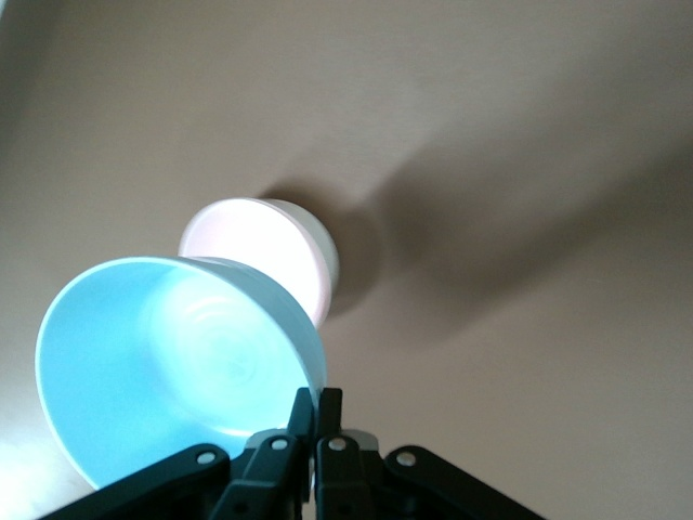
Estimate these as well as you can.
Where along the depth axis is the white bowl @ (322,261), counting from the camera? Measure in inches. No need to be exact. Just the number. 11
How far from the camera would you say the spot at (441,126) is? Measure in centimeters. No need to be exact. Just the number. 27
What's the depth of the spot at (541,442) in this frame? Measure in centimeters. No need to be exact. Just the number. 32
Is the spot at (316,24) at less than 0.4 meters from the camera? yes
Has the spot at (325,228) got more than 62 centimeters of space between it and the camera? no
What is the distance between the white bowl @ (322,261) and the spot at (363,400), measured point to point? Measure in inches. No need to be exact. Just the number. 6
